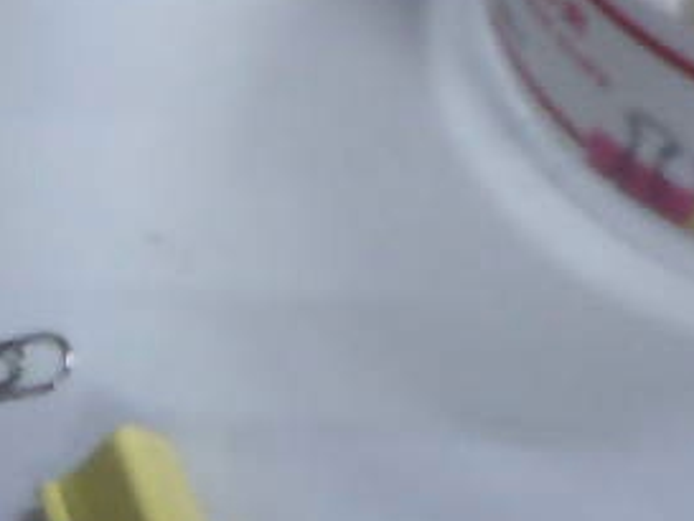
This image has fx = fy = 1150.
Could you tell me how far apart the surface at x=352, y=344 and the surface at x=199, y=153 really are?
A) 5.0 cm
B) 2.5 cm
C) 1.8 cm
D) 3.5 cm
D)
Depth to the surface at x=352, y=344, please.
A) 7.3 cm
B) 14.5 cm
B)
How far from the surface at x=575, y=433 is the surface at x=166, y=290?
A) 5.4 cm
B) 3.2 cm
C) 15.3 cm
D) 9.1 cm
A)
